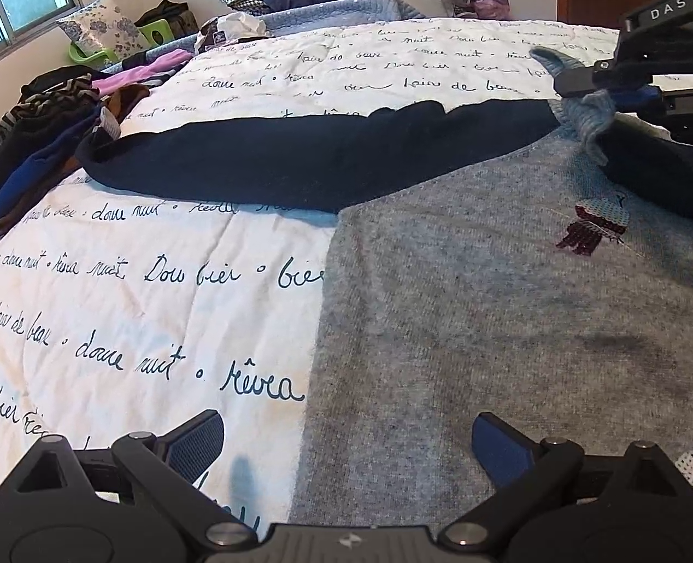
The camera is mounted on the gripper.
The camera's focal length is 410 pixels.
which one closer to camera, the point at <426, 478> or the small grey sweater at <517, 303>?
the point at <426, 478>
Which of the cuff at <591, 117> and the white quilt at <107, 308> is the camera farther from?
the white quilt
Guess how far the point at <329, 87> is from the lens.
about 41.4 centimeters
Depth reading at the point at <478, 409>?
about 14.9 centimeters
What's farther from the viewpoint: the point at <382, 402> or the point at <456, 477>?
the point at <382, 402>
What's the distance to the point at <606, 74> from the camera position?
about 15.9 centimeters
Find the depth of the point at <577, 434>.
about 13.2 centimeters
